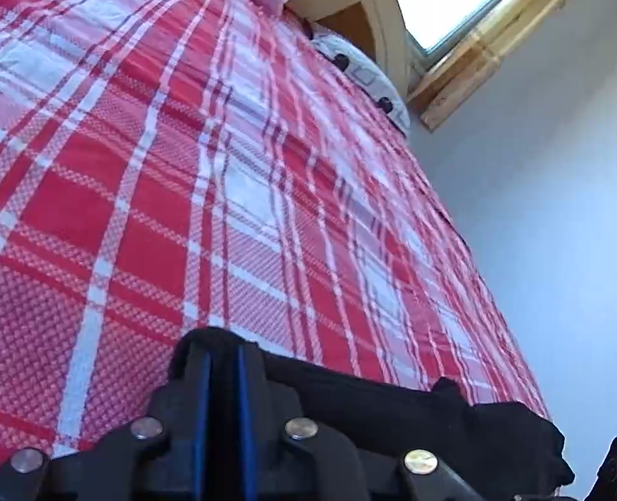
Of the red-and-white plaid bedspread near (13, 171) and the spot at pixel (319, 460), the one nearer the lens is the spot at pixel (319, 460).
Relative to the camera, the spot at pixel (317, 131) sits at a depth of 49.5 cm.
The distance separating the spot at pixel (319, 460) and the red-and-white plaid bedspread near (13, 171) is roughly 14.3 cm.
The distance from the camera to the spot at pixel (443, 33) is 187.1 cm.
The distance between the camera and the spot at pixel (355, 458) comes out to 6.8 cm.
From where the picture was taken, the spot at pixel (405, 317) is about 36.2 cm away.
